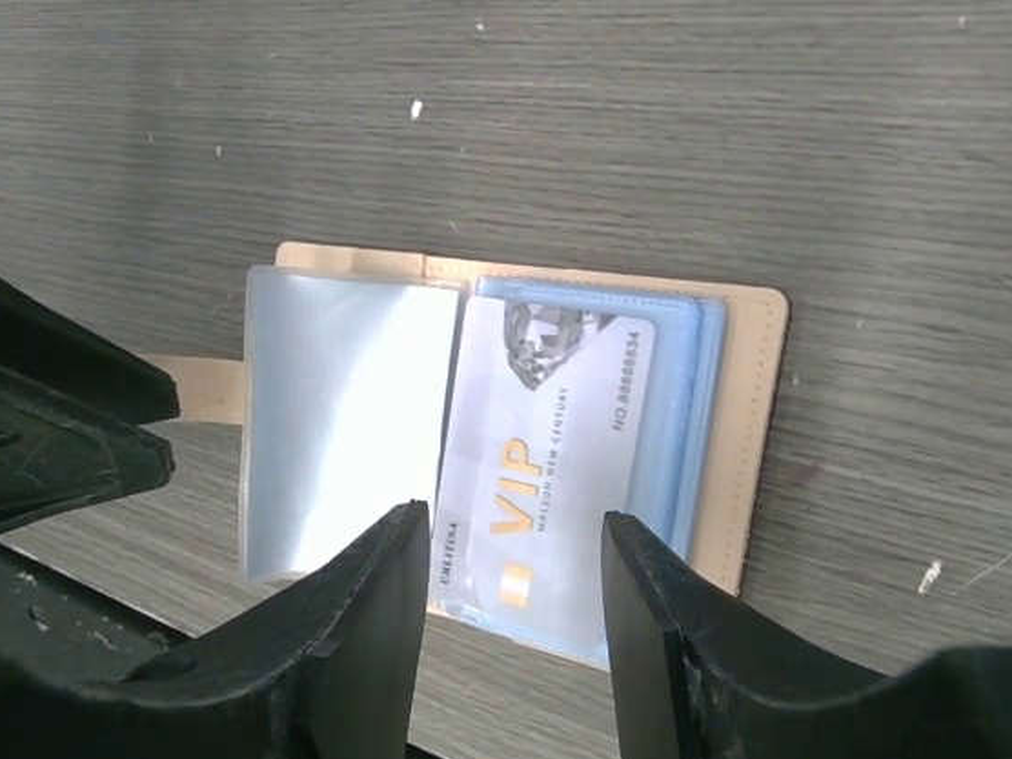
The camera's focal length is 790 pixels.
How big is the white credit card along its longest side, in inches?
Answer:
3.5 in.
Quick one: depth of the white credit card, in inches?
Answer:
8.1 in.
